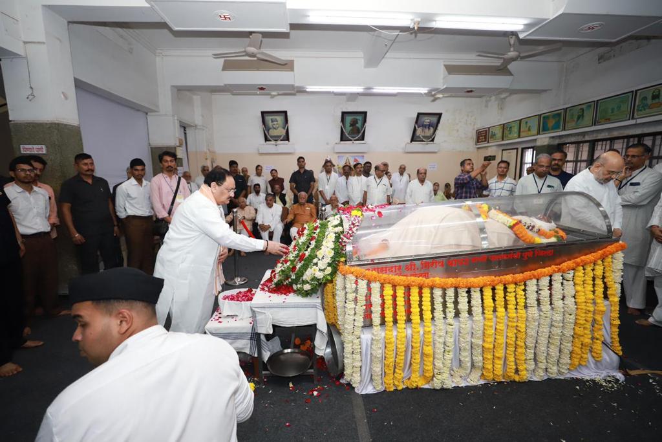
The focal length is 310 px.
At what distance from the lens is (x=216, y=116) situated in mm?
9766

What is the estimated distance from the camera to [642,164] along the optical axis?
13.2 feet

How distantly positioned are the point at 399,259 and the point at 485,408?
4.40 feet

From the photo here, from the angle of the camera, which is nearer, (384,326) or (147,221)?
(384,326)

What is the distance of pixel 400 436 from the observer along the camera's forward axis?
7.17ft

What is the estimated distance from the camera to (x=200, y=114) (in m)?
8.81

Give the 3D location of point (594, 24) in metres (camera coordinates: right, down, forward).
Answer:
(3.86, -2.88, 4.48)

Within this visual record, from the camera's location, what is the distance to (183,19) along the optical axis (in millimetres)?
4203

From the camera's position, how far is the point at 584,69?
7.14m

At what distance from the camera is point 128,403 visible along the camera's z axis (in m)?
0.89

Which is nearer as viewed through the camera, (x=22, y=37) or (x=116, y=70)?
(x=22, y=37)

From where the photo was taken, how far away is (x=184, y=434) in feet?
3.22

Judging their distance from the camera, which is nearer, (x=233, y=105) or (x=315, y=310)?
(x=315, y=310)

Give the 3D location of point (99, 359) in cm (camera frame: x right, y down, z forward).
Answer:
(-79, 47, 104)

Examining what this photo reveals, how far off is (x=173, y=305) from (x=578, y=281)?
350 centimetres

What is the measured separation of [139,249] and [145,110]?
11.8 feet

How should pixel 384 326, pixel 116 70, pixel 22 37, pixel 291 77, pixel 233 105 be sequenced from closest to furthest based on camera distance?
pixel 384 326 → pixel 22 37 → pixel 116 70 → pixel 291 77 → pixel 233 105

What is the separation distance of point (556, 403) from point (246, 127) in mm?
9722

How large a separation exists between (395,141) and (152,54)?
7.19 meters

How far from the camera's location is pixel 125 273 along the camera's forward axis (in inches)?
43.2

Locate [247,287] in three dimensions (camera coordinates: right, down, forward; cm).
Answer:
(-136, 108, 499)

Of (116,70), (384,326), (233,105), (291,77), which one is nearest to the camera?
(384,326)

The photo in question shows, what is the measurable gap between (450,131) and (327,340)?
973cm
